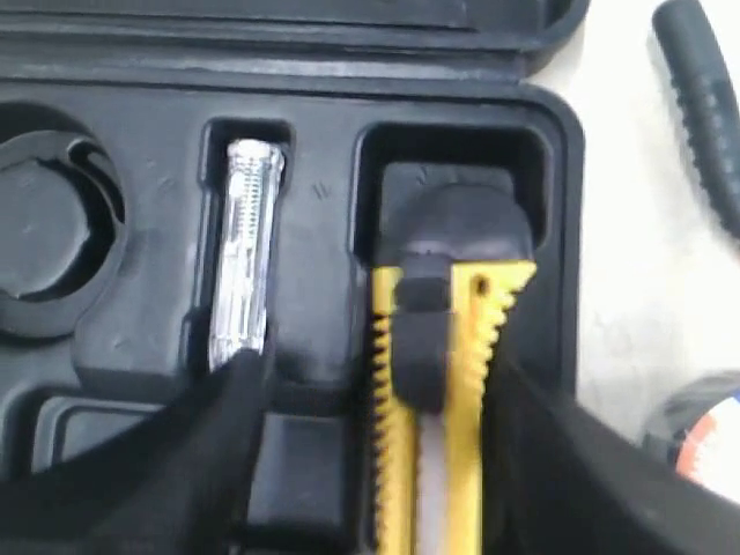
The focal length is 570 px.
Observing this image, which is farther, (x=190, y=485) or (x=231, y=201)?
(x=231, y=201)

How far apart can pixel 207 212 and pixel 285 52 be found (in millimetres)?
45

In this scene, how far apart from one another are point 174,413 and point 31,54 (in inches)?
4.49

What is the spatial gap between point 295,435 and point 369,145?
2.93 inches

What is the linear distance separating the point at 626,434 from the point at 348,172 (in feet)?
0.328

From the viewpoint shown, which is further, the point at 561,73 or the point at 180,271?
the point at 561,73

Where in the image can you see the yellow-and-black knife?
(445, 383)

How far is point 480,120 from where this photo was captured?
13.9 cm

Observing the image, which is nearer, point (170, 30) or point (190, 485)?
point (190, 485)

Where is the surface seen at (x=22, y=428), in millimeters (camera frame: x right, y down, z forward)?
(-89, 45, 148)

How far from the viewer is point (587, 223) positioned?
0.158 metres

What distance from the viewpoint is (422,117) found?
140 mm

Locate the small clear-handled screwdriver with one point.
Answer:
[244, 256]

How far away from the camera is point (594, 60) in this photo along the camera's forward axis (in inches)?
6.47

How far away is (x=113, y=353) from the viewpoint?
139 mm

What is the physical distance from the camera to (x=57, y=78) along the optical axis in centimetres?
14.7

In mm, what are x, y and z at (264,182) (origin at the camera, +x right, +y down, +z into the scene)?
(-26, -18, 143)

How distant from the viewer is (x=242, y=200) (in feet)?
0.467

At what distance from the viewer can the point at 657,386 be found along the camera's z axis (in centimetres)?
15.2
